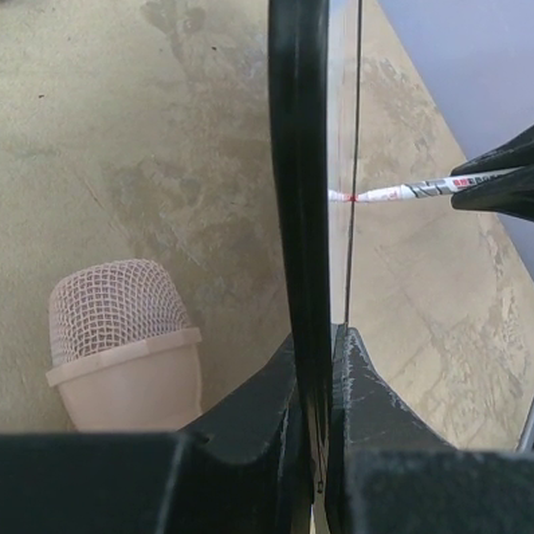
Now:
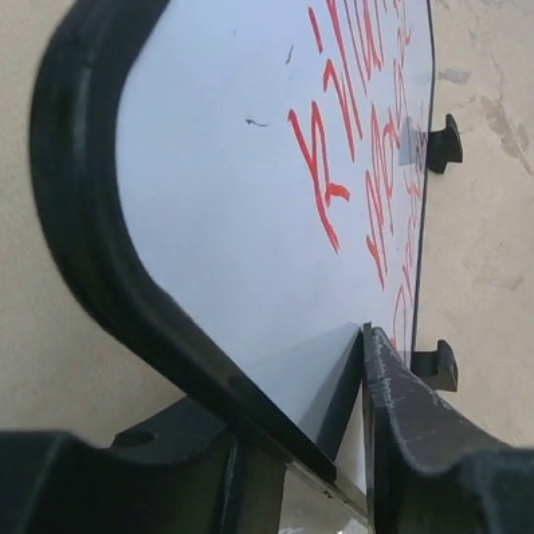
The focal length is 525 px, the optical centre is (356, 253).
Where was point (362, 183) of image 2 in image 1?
out of view
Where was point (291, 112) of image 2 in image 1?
out of view
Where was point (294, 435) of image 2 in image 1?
on the gripper
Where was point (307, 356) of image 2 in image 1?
out of view
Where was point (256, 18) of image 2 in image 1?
out of view
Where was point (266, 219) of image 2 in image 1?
out of view
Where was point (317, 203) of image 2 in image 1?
out of view
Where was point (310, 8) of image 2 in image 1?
out of view
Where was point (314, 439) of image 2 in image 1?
on the gripper
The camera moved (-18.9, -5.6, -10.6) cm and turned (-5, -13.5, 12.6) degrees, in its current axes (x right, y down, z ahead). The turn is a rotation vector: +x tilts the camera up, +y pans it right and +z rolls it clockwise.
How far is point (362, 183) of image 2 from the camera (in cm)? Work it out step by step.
Same point in image 1: out of view, so can't triangulate
Depth by eye ≈ 15.2 cm
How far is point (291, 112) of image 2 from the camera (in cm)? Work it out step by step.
Same point in image 1: out of view, so can't triangulate
Depth by eye ≈ 10.0 cm
